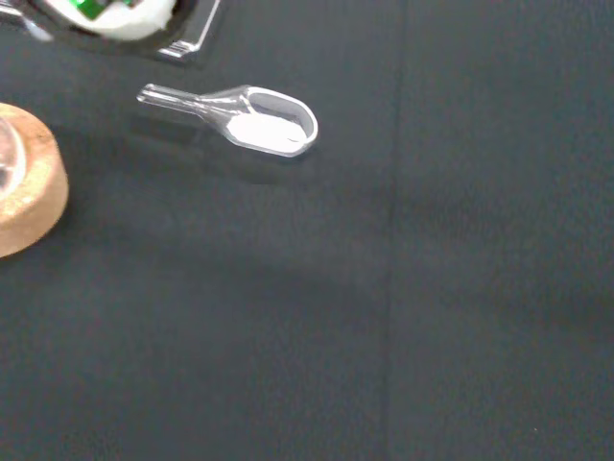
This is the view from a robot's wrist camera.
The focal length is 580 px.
| the weighing funnel located at (245, 119) depth estimate (cm) | 35 |
| direct distance the weighing funnel located at (245, 119)–the spot at (296, 275) (cm) | 10 |
| the spot at (232, 350) depth value (cm) | 29 |
| the spot at (445, 441) depth (from camera) (cm) | 29 |
| the spot at (39, 318) depth (from camera) (cm) | 28 |
| far object the spot at (500, 235) vs the spot at (475, 434) | spot at (500, 235) |
